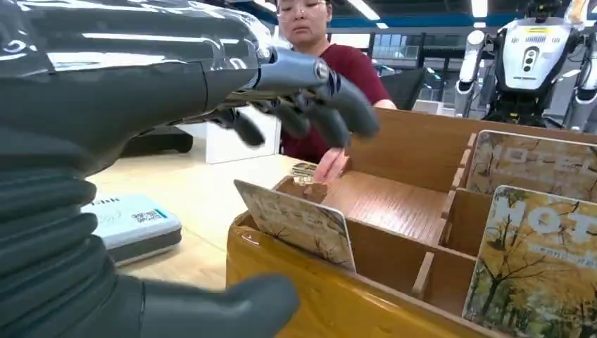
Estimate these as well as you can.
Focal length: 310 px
Check: point column 438, row 175 nearer than 10 cm to camera?
Answer: no
What depth does the camera see point column 433, row 171 at (centimetres)?
Answer: 22.0
Which one is closer up, point column 448, row 174 or point column 507, row 105?
Answer: point column 448, row 174
